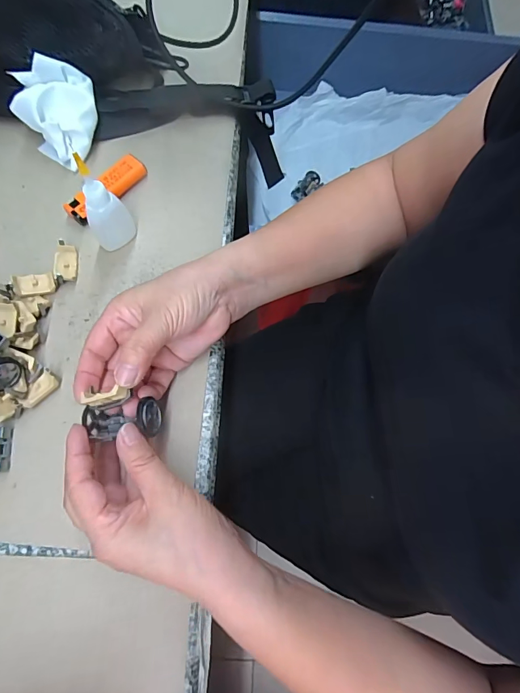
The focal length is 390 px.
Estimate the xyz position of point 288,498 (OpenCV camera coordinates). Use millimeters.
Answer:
(28, 167, 424)

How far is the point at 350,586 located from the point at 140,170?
46.3 cm

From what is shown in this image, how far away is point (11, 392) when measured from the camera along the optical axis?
11.23 inches

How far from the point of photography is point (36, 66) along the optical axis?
35.1 centimetres

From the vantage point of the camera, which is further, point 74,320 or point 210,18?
point 210,18

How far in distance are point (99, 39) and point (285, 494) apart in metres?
0.47

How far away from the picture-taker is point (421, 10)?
64.67 inches

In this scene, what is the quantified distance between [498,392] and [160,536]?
0.19m

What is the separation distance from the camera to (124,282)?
13.36 inches

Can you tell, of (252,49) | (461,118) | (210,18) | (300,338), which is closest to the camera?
(461,118)

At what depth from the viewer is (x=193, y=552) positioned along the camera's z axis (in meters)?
0.22

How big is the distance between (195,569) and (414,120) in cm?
81.5

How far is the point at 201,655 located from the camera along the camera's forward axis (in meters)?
0.26

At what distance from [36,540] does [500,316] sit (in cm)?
32.6

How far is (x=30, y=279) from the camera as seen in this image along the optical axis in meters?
0.33

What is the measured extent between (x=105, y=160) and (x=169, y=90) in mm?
91

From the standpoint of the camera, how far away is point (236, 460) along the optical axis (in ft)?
1.45

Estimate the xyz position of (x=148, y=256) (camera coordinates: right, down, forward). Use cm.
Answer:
(-10.2, -7.9, 34.9)

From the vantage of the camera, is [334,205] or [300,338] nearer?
[334,205]

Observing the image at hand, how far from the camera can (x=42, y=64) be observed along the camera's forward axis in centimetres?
35.0

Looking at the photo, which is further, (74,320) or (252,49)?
(252,49)

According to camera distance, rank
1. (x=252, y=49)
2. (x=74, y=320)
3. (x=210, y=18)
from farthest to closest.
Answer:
(x=252, y=49)
(x=210, y=18)
(x=74, y=320)

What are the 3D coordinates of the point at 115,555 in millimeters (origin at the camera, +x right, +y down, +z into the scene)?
(-82, 117, 213)
